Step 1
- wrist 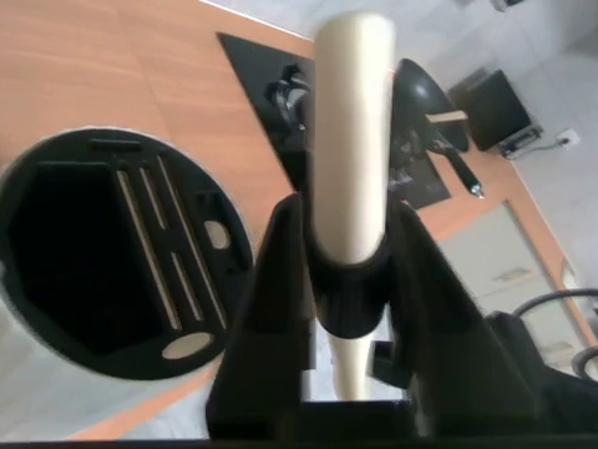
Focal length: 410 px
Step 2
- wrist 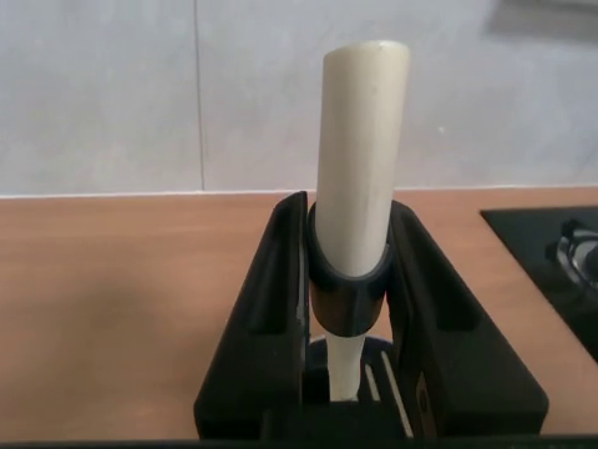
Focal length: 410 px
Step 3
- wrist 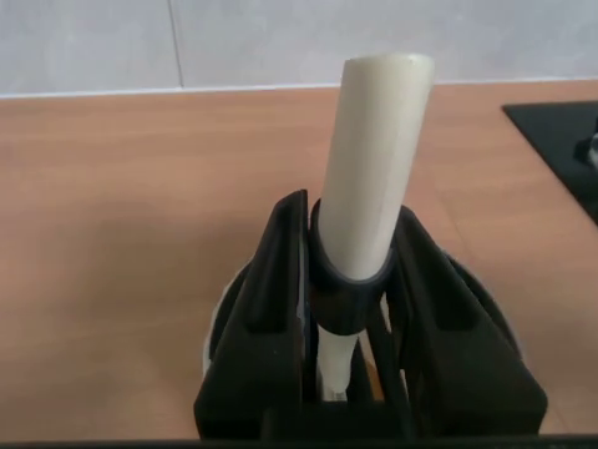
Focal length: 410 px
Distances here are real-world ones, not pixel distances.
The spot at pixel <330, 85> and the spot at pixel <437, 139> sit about 20.7 centimetres from each other.
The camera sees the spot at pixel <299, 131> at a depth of 57.7 centimetres.
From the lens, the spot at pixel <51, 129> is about 53.0 centimetres away.
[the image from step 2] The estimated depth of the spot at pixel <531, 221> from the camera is 79.4 centimetres.
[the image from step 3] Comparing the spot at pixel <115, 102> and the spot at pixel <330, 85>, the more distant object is the spot at pixel <330, 85>.
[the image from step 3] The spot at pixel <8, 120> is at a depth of 52.9 centimetres.
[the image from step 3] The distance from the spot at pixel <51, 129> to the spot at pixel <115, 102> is 9.1 centimetres.
